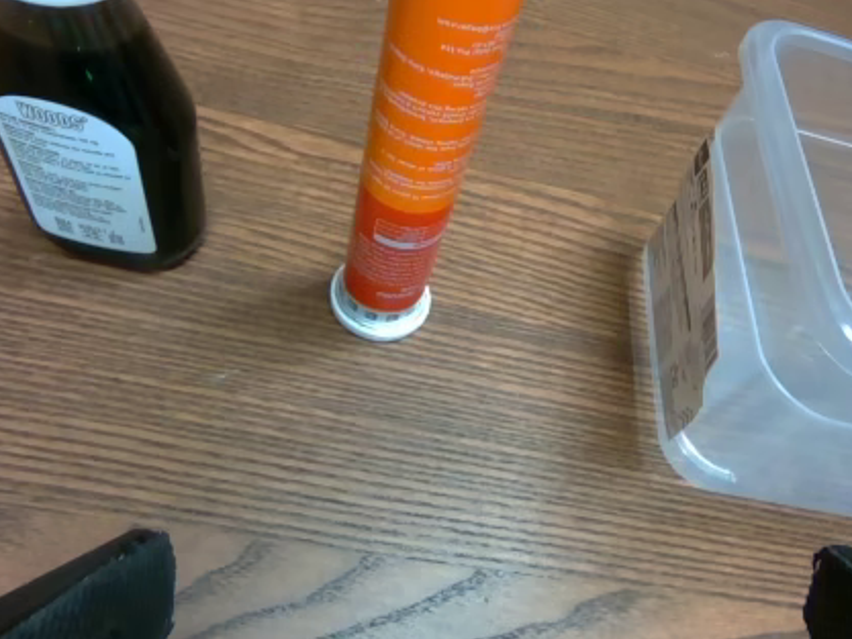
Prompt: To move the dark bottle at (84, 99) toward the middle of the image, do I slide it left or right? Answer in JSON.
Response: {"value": "right"}

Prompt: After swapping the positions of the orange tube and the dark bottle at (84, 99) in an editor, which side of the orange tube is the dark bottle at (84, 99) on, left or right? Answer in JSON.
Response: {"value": "right"}

